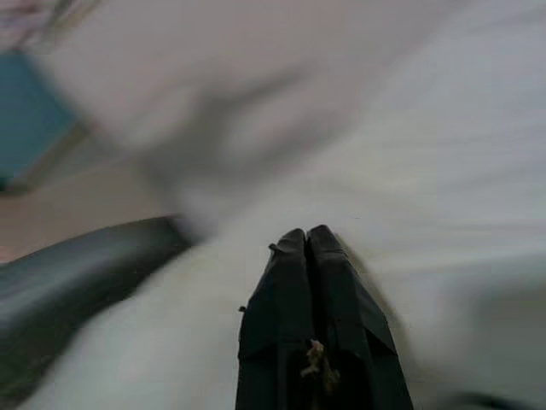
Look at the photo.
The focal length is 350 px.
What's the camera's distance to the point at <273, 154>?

231 mm

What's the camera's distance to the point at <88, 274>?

268 mm

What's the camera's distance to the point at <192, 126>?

300 mm

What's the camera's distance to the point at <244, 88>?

286 mm

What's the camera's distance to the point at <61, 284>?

257 mm

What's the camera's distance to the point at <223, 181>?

248 mm

